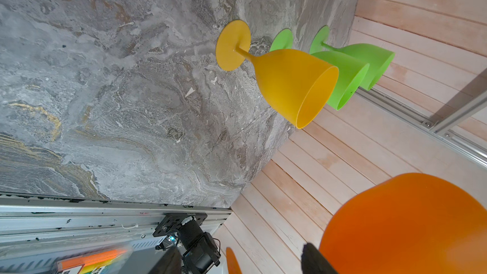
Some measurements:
How far are the tips of the gripper jaws from the yellow disc?
29.0 cm
